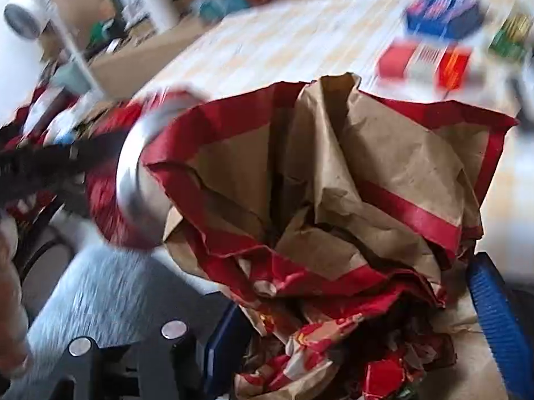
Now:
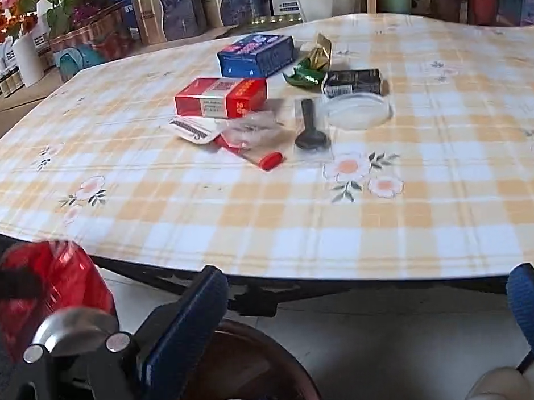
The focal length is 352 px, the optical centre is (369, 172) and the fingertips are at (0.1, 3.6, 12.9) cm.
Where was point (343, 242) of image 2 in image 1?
out of view
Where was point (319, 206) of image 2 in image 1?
out of view
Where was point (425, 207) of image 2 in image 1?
out of view
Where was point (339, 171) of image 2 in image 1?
out of view
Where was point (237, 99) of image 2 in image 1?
[449, 73]
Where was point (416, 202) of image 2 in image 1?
out of view
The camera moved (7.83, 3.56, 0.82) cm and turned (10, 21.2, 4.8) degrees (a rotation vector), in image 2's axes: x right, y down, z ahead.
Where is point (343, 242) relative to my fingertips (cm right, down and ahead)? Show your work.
Match in image 1: out of view, so can't triangulate
Depth by eye ≈ 22.6 cm
Right of the camera = (x − centre x) × depth ÷ focal length = (343 − 369) × 22.6 ÷ 352 = -1.7 cm
Down from the camera = (y − centre y) × depth ÷ focal length = (242 − 172) × 22.6 ÷ 352 = 4.5 cm
Offset = (right, down, depth) − fingertips = (-1.7, 4.5, 22.6) − (0.1, 3.6, 12.9) = (-1.8, 0.9, 9.7) cm
Between the fingers? no
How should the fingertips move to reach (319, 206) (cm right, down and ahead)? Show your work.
Match in image 1: out of view, so can't triangulate
Depth by eye ≈ 25.3 cm
Right of the camera = (x − centre x) × depth ÷ focal length = (319 − 369) × 25.3 ÷ 352 = -3.6 cm
Down from the camera = (y − centre y) × depth ÷ focal length = (206 − 172) × 25.3 ÷ 352 = 2.4 cm
Offset = (right, down, depth) − fingertips = (-3.6, 2.4, 25.3) − (0.1, 3.6, 12.9) = (-3.7, -1.2, 12.4) cm
Between the fingers? no
